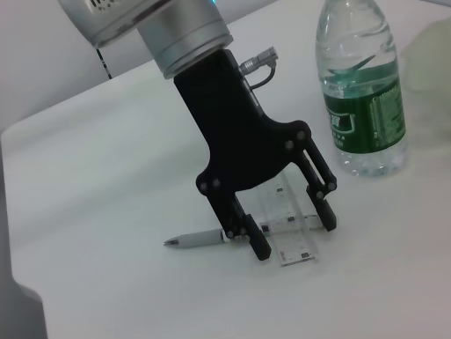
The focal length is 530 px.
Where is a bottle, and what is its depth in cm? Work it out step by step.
Location: (357, 52)
Edge pixels: (319, 71), (396, 61)
Apparent size = √((396 − 319)² + (71 − 61)²) = 78 px
Physical size ≈ 5.7 cm
Depth = focal length × physical size ÷ apparent size = 530 × 5.7 ÷ 78 = 38.7 cm
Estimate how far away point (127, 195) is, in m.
0.559
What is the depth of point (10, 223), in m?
0.595
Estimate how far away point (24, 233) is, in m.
0.565
